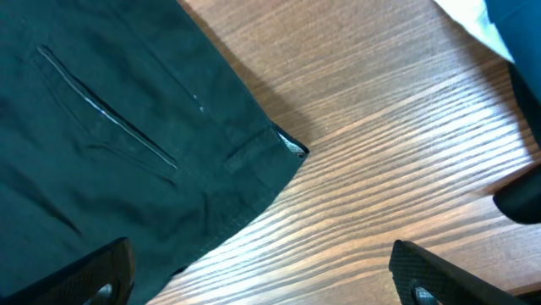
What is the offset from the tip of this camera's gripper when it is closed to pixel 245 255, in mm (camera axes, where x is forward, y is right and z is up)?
(165, -21, -63)

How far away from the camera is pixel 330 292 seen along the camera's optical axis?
10.67 inches

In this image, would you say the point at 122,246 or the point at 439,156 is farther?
the point at 439,156

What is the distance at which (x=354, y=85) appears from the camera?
0.194m

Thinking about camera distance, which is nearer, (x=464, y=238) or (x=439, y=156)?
(x=439, y=156)

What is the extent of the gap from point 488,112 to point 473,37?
5.4cm

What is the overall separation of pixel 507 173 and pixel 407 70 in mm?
118

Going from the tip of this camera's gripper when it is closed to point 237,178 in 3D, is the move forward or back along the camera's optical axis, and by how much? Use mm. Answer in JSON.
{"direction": "forward", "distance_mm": 126}

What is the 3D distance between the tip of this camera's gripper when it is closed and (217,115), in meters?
0.133

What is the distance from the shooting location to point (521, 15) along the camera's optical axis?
0.147m

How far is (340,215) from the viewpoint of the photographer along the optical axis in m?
0.236

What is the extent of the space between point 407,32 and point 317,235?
17.3 cm

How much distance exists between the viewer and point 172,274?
268 mm

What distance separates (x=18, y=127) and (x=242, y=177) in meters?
0.190

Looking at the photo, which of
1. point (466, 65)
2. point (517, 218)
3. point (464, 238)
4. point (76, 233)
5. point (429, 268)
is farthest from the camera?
point (76, 233)

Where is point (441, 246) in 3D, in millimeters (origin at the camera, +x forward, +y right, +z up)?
(241, 154, -85)

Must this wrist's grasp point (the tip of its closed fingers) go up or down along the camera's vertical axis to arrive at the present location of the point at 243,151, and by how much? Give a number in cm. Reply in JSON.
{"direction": "up", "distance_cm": 3.5}

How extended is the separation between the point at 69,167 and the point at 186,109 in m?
0.121

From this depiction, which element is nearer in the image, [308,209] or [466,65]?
[466,65]

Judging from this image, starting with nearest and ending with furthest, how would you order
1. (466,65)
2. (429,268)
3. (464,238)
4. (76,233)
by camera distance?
(429,268) < (466,65) < (464,238) < (76,233)

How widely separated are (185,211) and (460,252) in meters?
0.246

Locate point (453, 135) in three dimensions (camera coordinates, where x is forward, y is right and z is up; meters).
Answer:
(0.203, 0.138, 0.012)

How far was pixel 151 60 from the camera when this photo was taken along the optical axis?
0.196m

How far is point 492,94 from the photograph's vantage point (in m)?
0.190

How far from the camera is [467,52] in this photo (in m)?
0.181

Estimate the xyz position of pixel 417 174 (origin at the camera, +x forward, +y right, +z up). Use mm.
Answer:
(217, 119, -18)

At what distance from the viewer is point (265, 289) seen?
27.5cm
